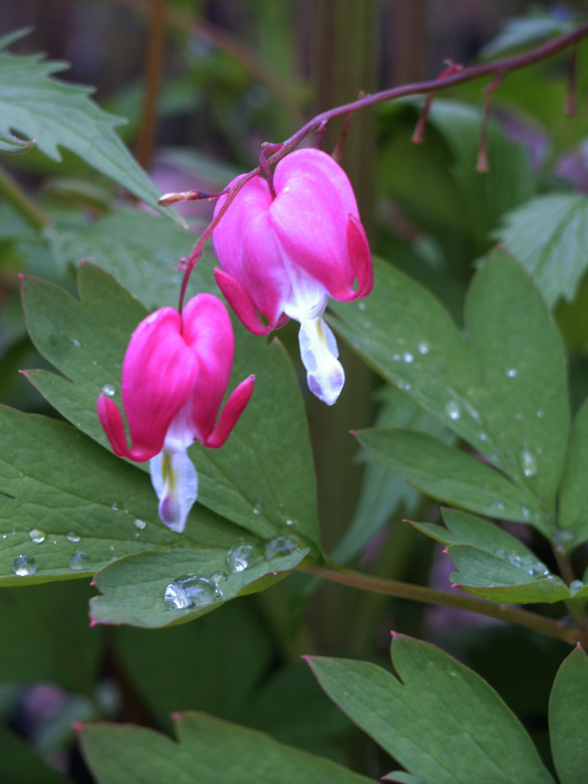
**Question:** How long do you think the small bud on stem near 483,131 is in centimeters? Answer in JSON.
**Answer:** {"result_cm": 1.5}

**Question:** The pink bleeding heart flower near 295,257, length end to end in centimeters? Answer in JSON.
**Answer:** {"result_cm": 2.6}

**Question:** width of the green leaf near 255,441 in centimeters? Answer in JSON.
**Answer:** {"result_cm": 2.7}

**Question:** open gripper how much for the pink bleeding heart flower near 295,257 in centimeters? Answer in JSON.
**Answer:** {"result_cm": 1.7}

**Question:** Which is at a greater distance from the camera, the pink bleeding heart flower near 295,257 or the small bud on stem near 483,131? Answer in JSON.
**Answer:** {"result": "small bud on stem"}

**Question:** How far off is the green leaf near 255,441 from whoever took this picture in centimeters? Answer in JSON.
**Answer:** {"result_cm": 14.0}

